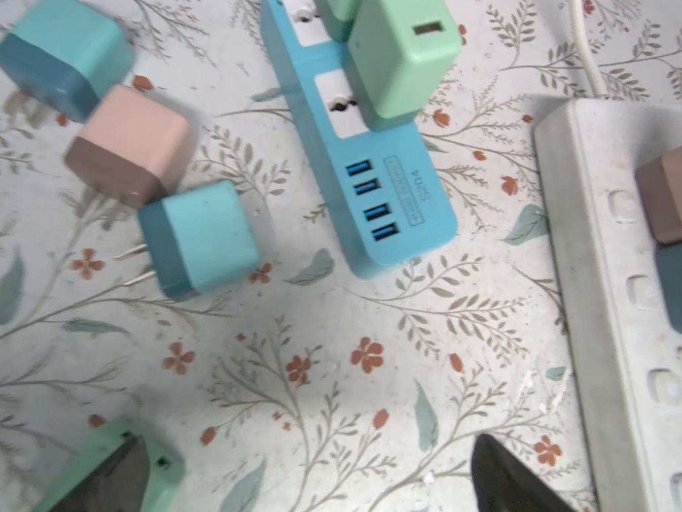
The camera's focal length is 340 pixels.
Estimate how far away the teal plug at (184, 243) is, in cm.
14.2
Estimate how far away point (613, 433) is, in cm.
16.4
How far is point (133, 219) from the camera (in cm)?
17.5
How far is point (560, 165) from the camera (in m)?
0.19
